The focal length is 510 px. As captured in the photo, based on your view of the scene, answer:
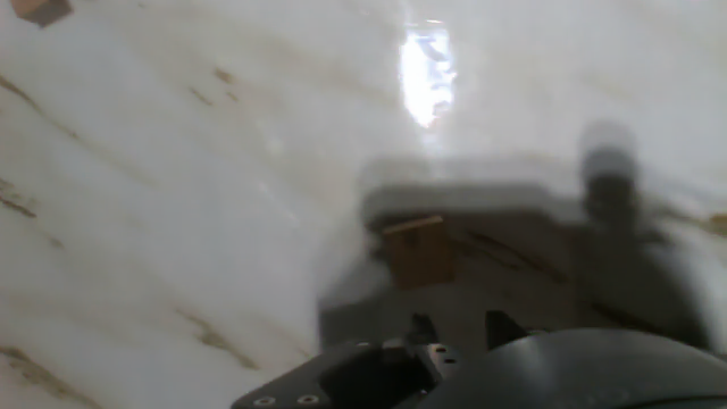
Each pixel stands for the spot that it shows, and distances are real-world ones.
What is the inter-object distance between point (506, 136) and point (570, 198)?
4.6 centimetres

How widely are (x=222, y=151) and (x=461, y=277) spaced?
146 mm

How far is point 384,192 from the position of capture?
27.4 cm

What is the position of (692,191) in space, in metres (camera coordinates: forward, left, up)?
(0.262, -0.163, 0.008)

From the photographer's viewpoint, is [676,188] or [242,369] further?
[242,369]

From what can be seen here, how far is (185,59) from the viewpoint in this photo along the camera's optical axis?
0.273m

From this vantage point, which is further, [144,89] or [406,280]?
[144,89]

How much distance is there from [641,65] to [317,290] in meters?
0.203

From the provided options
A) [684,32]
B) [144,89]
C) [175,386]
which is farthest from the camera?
[175,386]

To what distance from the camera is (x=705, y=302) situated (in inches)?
10.57

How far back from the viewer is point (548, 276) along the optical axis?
0.896 feet

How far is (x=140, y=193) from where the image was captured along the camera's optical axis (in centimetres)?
28.4

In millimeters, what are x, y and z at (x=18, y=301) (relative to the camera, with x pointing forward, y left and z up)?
(298, 204, -55)

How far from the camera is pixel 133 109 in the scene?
278mm

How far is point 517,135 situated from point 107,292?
242 millimetres

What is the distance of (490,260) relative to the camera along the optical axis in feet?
0.901

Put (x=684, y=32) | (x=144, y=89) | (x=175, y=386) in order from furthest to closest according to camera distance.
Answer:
1. (x=175, y=386)
2. (x=144, y=89)
3. (x=684, y=32)

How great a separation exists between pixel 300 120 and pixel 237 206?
0.058 m

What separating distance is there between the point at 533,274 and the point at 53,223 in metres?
0.266

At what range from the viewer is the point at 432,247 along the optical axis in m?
0.255

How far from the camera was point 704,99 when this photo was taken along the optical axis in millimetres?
256

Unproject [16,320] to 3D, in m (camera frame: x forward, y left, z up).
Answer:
(0.299, 0.206, -0.067)
